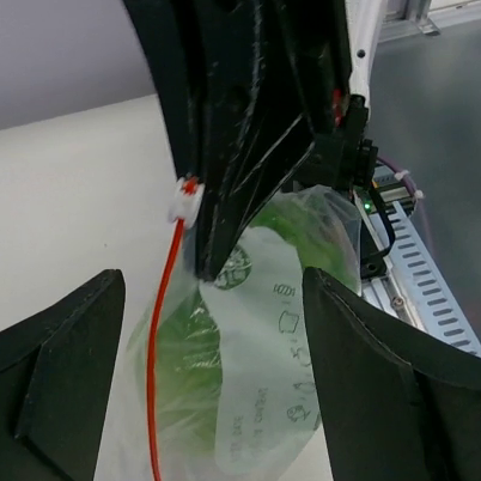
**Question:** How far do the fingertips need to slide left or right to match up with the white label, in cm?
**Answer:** 2.6 to the right

